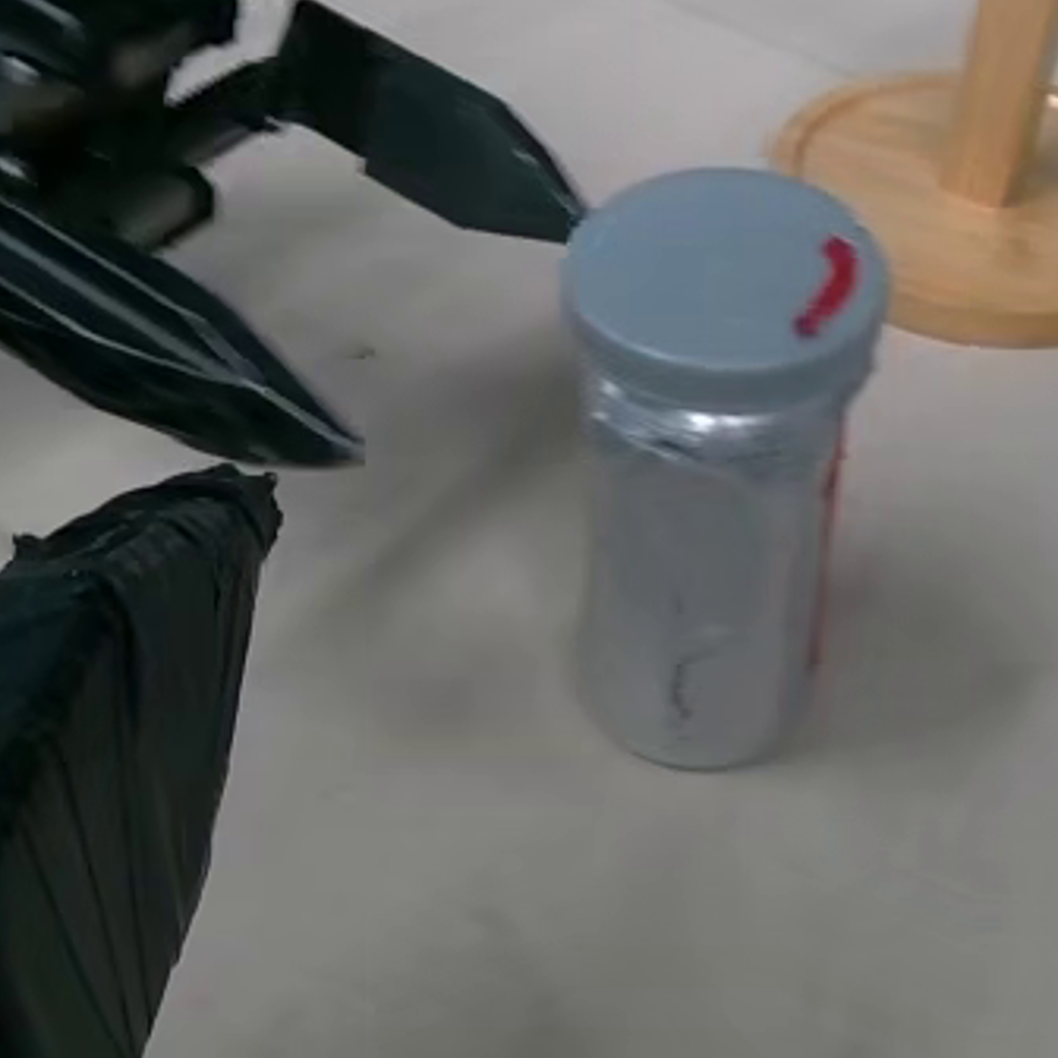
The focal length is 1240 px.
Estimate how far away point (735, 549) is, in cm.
20.1
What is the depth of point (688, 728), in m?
0.231
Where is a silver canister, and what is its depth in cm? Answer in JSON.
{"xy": [725, 284], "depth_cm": 18.9}
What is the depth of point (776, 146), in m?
0.371
